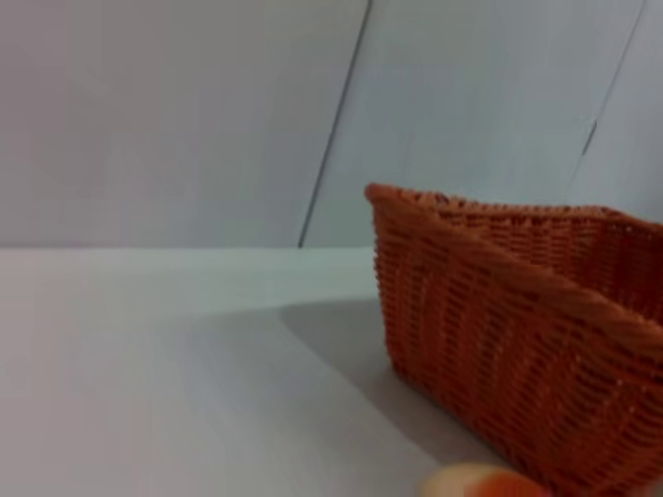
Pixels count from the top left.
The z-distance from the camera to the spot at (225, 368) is 30.2 centimeters.
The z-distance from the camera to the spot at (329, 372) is 32.5 centimeters.
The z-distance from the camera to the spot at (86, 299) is 32.6 centimeters.
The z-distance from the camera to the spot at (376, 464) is 26.4 centimeters.
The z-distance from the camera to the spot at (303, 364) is 32.4 centimeters.
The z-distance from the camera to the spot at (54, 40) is 31.5 centimeters.
